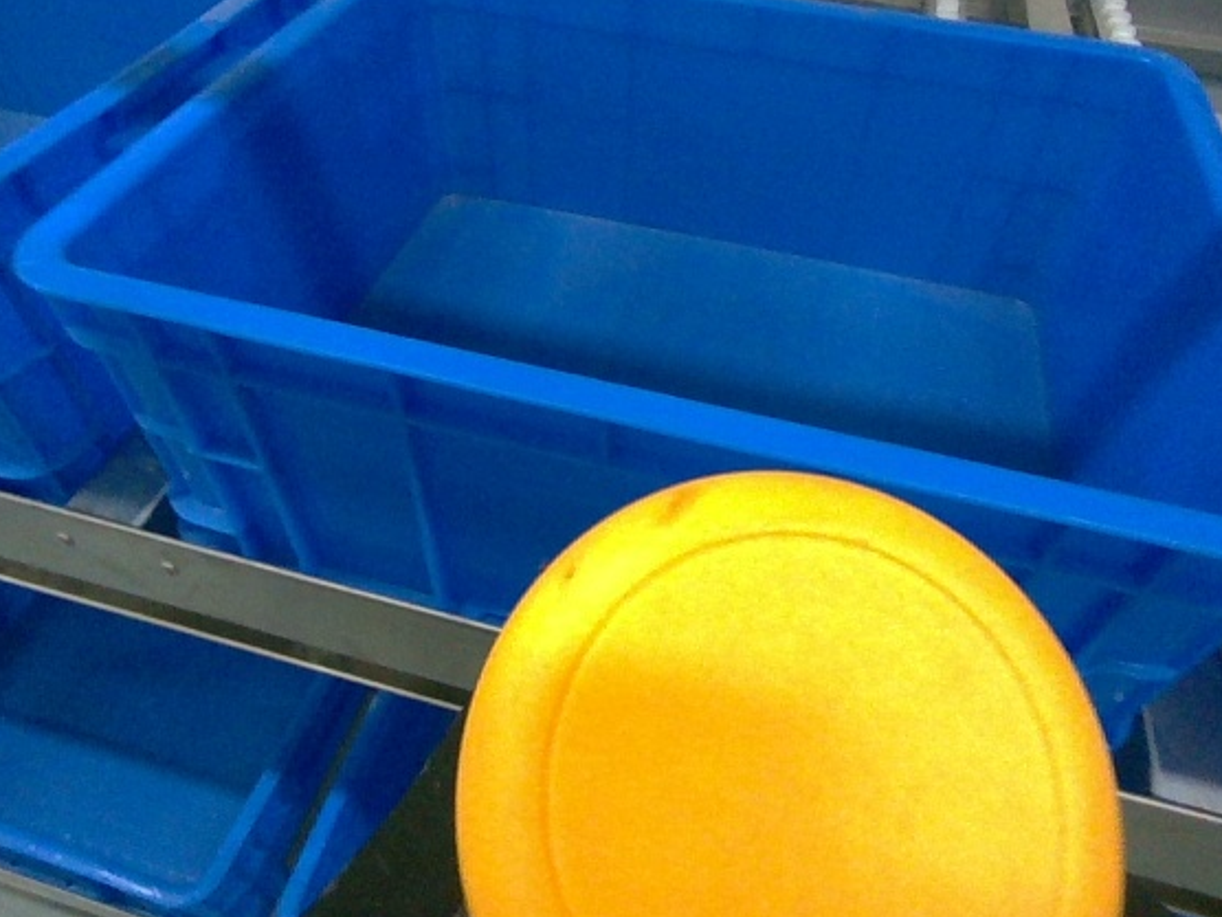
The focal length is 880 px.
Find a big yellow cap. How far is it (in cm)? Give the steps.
Pixel: (770, 706)
Edges: (475, 700), (1086, 700)
Size in the image = 1086 − 475 = 611 px
Physical size ≈ 5.1 cm
Distance from the camera = focal length × physical size / size in the image = 880 × 5.1 / 611 = 7.3 cm
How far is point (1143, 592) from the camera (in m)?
0.252
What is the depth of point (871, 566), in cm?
7.6
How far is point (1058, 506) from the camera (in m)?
0.234
